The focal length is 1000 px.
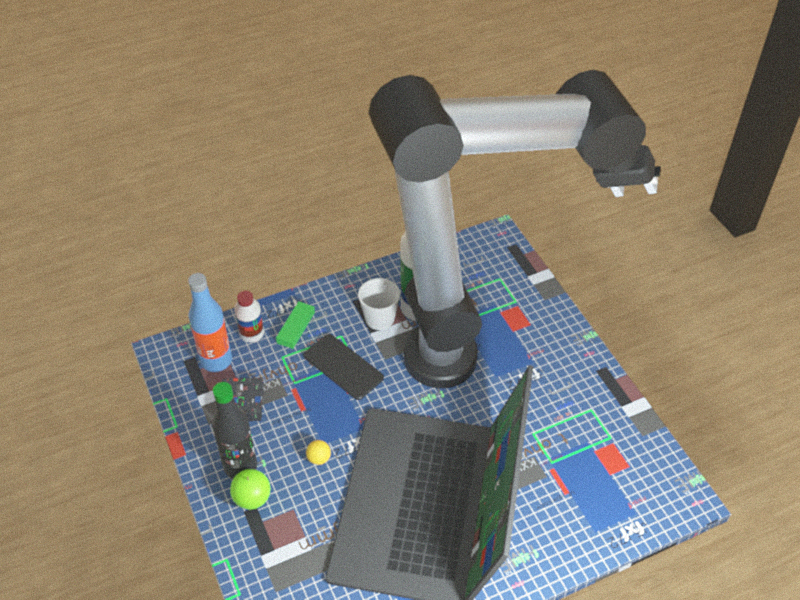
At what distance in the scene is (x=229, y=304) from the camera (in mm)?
3078

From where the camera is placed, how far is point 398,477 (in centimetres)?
173.4

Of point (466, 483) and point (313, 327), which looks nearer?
point (466, 483)

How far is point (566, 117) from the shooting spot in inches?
58.76

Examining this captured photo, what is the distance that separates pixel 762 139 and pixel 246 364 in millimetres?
1824

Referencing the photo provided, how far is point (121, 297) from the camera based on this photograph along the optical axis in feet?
10.161

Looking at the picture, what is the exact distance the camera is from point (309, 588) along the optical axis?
5.308 feet

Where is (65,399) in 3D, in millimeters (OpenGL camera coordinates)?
(-952, -283, -2855)

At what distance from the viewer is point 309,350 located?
6.283ft

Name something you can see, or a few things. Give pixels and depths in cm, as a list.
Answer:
- ball (318, 452): 173.5 cm
- bottle (232, 433): 163.7 cm

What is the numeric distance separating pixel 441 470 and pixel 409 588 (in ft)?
0.729

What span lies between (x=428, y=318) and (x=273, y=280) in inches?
58.04

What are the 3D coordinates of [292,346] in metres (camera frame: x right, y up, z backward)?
(-0.206, -0.089, -1.922)

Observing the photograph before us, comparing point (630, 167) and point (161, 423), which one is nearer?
point (630, 167)

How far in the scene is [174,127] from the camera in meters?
3.608

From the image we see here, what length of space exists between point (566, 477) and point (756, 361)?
1413 millimetres

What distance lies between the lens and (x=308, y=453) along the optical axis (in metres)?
1.742

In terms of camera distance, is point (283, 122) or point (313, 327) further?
point (283, 122)
